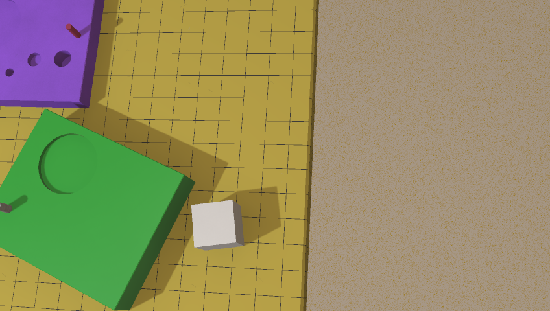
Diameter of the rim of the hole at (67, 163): 5 cm
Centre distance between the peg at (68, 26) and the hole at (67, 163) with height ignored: 11 cm
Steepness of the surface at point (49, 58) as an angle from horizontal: 0 deg
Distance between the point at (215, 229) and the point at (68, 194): 11 cm
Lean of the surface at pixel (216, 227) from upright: 90 deg
